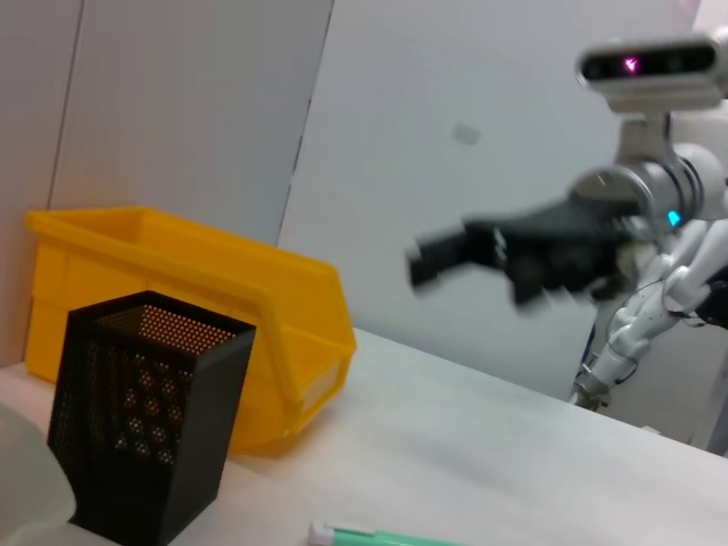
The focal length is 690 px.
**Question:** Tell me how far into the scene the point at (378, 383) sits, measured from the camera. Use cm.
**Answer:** 67.7 cm, roughly.

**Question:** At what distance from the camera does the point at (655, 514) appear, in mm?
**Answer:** Depth: 550 mm.

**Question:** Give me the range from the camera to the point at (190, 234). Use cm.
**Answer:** The depth is 58.2 cm.

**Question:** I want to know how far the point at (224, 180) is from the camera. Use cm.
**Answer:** Close to 72.4 cm.

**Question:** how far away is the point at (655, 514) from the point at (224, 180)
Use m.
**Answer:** 0.502 m or so.

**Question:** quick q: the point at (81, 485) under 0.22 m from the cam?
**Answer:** No.

